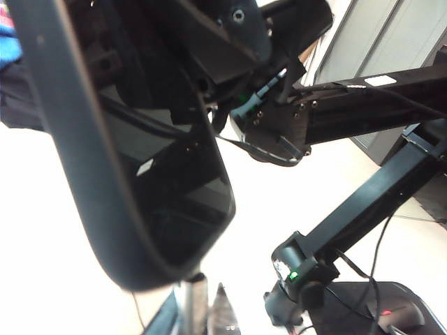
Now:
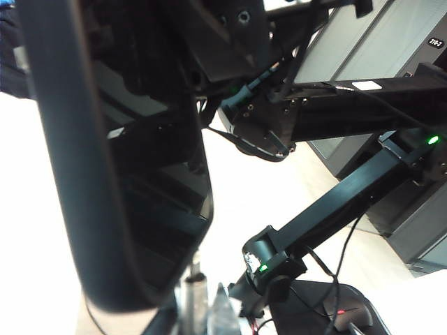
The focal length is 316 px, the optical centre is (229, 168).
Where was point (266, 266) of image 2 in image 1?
[296, 273]
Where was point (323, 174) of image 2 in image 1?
[365, 164]
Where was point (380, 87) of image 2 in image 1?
[394, 81]
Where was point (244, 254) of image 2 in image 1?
[273, 261]
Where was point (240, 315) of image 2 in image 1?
[277, 324]
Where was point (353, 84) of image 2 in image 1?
[366, 80]
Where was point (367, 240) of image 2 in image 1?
[422, 229]
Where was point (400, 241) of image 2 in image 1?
out of view
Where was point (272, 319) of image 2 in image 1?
[312, 325]
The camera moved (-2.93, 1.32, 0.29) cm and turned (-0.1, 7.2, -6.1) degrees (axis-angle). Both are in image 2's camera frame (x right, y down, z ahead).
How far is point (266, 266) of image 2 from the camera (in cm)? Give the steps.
Same point in image 1: (296, 273)
Lens distortion: small
Without the rotation = (296, 273) rotated by (0.1, -7.2, 6.1) degrees = (244, 275)
Parallax in x = 244 − 266 = -22 px
Pixels from centre = 244 − 229 = 15 px
Depth = (focal length × move right − pixels from centre × move ahead) ÷ parallax = (316 × (-2.93) − 15 × 0.29) ÷ (-22) = (-925.88 − 4.35) ÷ (-22) = -930.23 ÷ (-22) = 42.3 cm
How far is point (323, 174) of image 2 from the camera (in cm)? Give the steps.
Same point in image 1: (365, 164)
Lens distortion: small
Without the rotation = (365, 164) rotated by (0.1, -7.2, 6.1) degrees = (320, 175)
Parallax in x = 320 − 323 = -3 px, too small to triangulate
Estimated depth ≈ 361.2 cm
